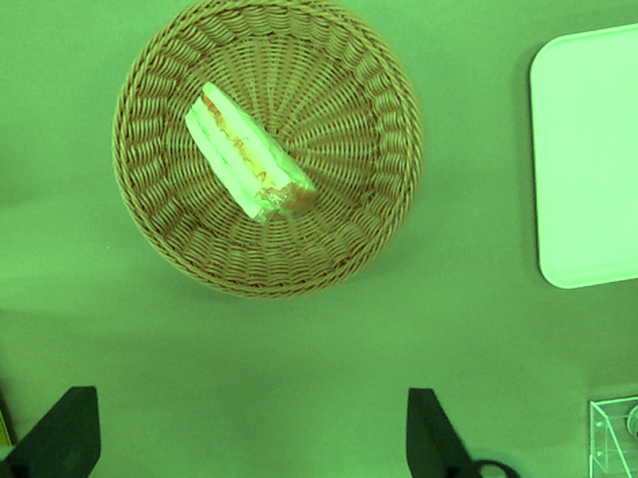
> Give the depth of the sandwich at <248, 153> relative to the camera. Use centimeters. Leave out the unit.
44.7
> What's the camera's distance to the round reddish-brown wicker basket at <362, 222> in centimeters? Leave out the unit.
53.9
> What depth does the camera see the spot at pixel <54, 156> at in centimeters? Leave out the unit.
53.9
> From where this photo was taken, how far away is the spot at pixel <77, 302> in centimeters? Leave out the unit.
58.6
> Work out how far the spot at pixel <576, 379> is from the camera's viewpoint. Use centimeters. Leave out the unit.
63.4
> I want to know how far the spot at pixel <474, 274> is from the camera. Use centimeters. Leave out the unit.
59.2
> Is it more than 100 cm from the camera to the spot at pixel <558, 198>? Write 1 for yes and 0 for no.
0
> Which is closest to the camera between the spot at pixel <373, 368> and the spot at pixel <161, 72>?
spot at pixel <161, 72>
